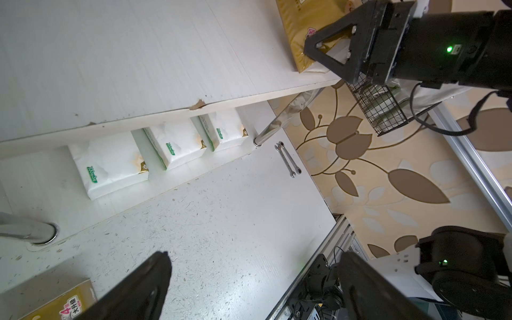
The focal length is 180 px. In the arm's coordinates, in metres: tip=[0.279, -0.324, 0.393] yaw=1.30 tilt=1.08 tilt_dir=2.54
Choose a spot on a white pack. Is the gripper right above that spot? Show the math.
White pack: pixel (109, 161)
Spot straight below the gripper: (230, 262)
Gap right in the picture ~ -0.129 m
Gap up in the picture ~ 0.138 m
Picture right, in the arm's axes = (cos(yaw), sin(yaw)) = (cos(1.30), sin(1.30)) = (0.267, 0.964)
Picture up, in the arm's axes = (-sin(yaw), cos(yaw)) = (-0.964, 0.267)
Move = gap right * picture right + gap up * picture up = -0.129 * (0.267, 0.964) + 0.138 * (-0.964, 0.267) = (-0.167, -0.088) m
New position = tip + move = (0.279, -0.324) + (-0.167, -0.088) = (0.112, -0.412) m
Length of the move = sqrt((-0.167)**2 + (-0.088)**2) = 0.189 m
Lined up (within 0.02 m)? 0.189 >= 0.02, so no
